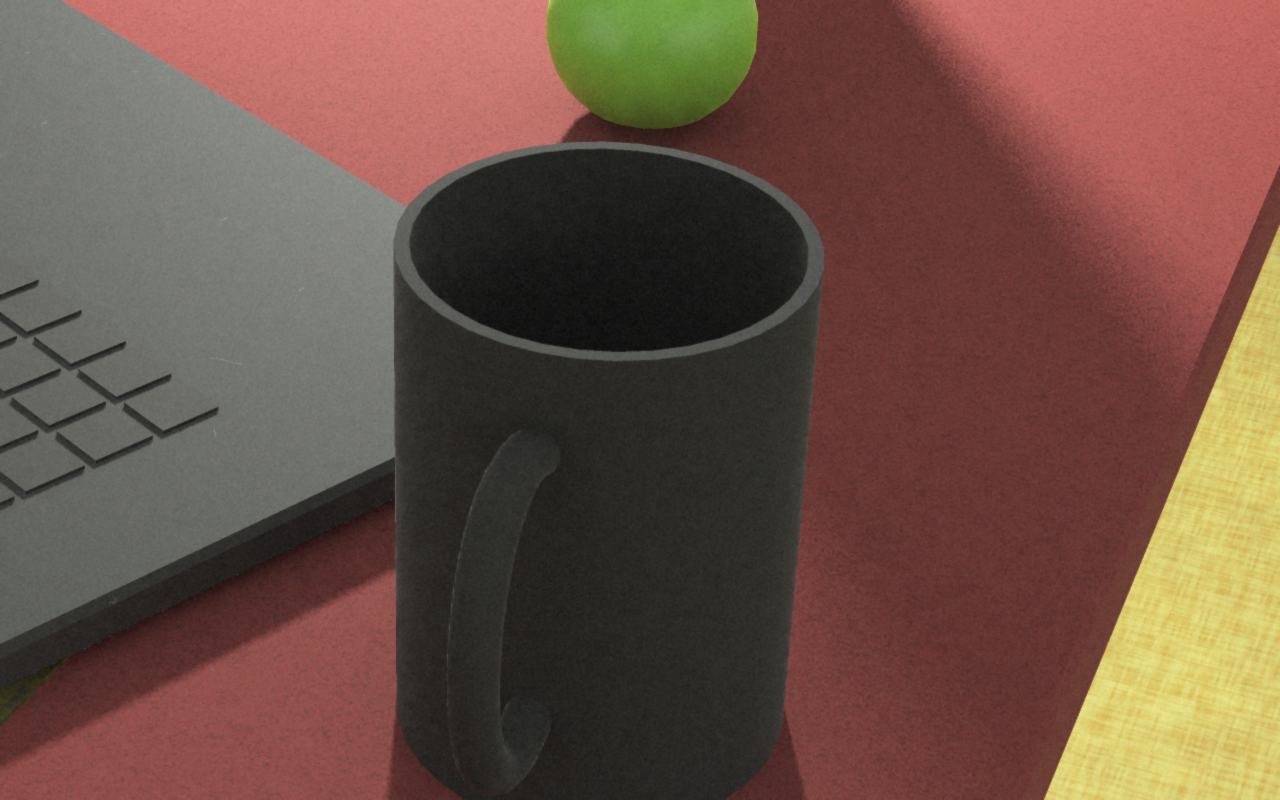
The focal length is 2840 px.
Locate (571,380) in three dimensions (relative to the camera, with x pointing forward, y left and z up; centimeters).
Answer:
(51.9, 1.3, 0.4)

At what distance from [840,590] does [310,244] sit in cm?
18.3

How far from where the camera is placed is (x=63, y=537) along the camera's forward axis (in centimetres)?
63.3

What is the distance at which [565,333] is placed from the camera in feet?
1.991

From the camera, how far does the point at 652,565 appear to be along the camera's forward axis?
0.543m

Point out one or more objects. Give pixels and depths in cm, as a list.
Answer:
- mug [599, 470]: 52.9 cm

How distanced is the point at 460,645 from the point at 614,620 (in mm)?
46

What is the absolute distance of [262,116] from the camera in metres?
0.830

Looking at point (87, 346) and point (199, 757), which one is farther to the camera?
point (87, 346)

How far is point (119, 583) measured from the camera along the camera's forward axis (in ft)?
2.034

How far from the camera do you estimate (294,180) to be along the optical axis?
77.2 cm

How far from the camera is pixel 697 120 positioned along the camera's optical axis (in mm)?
827

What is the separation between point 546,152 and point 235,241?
0.607ft

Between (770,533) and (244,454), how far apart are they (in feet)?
0.519

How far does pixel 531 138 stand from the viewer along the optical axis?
0.825 m

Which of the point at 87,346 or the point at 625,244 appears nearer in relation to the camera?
the point at 625,244

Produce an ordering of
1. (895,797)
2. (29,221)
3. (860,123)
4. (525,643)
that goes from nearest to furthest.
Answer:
(525,643), (895,797), (29,221), (860,123)

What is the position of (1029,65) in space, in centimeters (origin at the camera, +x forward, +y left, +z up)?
(87.8, -12.0, 10.3)
